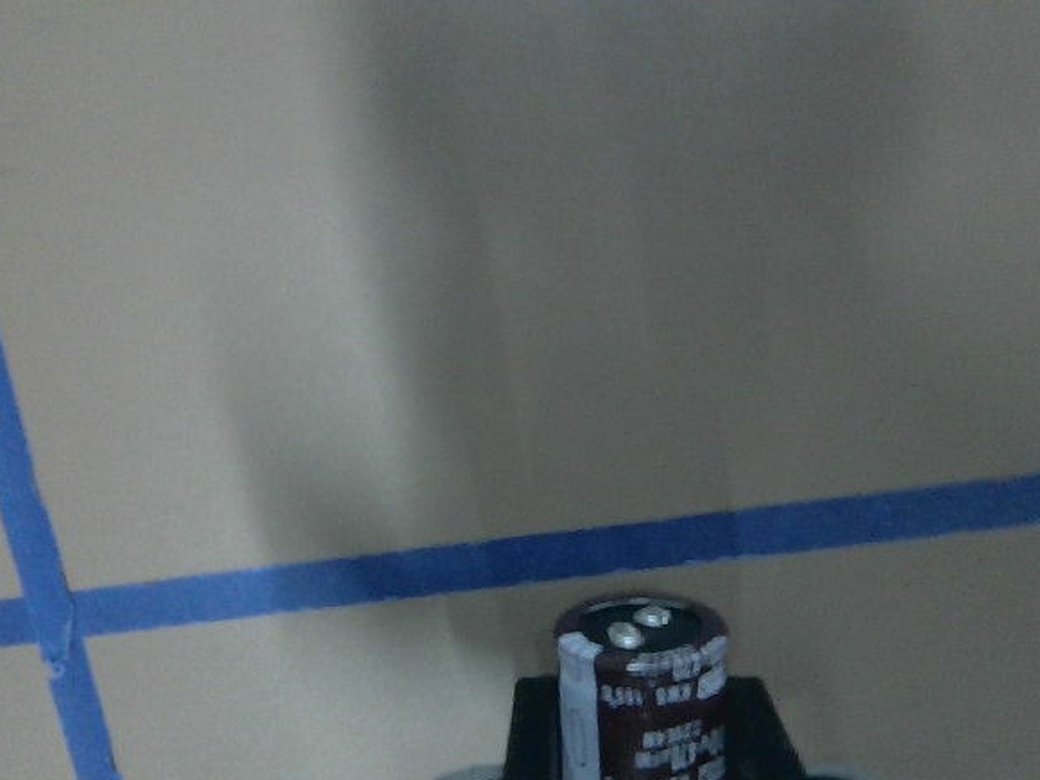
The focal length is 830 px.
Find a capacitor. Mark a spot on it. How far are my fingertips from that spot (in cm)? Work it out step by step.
Where the fingertips would meet: at (636, 729), depth ≈ 16.0 cm
Capacitor: at (641, 657), depth ≈ 13.8 cm
Forward = object depth − fingertip depth = 13.8 − 16.0 = -2.2 cm
Right of the fingertips ≈ -0.1 cm
Down from the fingertips ≈ -2.0 cm
Straight-line distance = √(forward² + right² + down²) = √((-2.2)² + (-0.1)² + (-2.0)²) = 3.0 cm
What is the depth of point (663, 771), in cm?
14.0
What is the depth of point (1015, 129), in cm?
14.5
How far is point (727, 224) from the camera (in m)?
0.151
